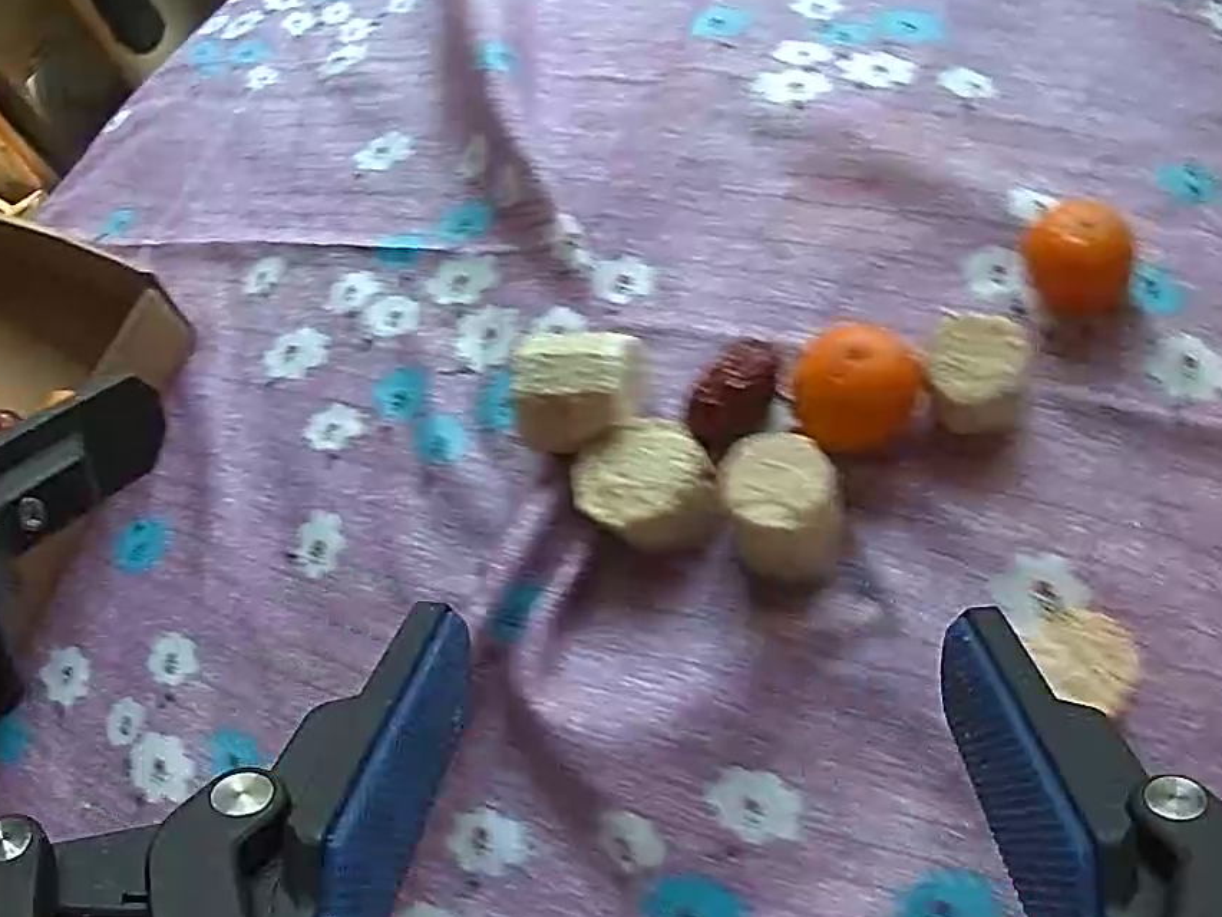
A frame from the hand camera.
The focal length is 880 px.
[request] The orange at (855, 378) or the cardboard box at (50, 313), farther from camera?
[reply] the cardboard box
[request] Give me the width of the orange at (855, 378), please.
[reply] about 33 mm
